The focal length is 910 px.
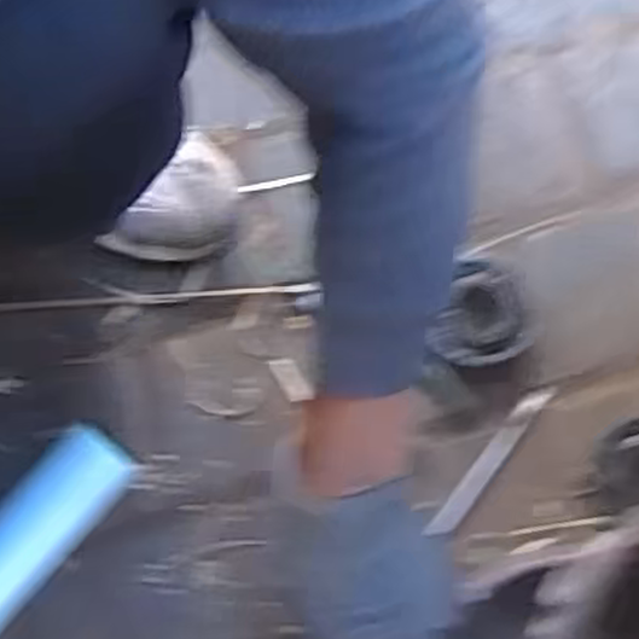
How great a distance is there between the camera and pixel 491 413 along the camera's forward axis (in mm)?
638

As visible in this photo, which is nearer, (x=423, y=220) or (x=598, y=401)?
(x=423, y=220)

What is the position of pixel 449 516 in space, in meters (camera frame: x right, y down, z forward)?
(0.087, 0.132, 0.613)

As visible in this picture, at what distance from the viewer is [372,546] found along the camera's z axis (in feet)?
1.626

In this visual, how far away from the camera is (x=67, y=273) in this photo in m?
0.663

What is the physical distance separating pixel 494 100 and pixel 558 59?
0.063 metres

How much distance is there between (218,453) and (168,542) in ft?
0.226

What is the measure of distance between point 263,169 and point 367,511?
0.300 meters

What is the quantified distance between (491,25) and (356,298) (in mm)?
383

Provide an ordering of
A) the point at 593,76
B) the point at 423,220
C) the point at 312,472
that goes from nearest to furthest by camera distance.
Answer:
the point at 423,220, the point at 312,472, the point at 593,76

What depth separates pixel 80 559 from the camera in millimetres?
621

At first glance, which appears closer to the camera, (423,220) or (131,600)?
(423,220)

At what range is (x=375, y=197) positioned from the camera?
0.395m

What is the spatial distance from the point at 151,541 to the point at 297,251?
22.9cm

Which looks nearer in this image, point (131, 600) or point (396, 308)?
point (396, 308)

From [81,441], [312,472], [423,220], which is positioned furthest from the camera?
[81,441]

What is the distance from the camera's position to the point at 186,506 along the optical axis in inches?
24.74

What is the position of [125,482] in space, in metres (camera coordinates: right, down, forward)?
(-0.129, 0.108, 0.604)

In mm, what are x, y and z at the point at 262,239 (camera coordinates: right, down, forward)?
(-42, -59, 674)

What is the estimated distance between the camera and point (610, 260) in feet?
2.188

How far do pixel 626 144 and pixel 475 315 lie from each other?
0.596ft

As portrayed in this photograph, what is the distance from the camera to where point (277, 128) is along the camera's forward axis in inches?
27.44

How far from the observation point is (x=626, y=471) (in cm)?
62.5
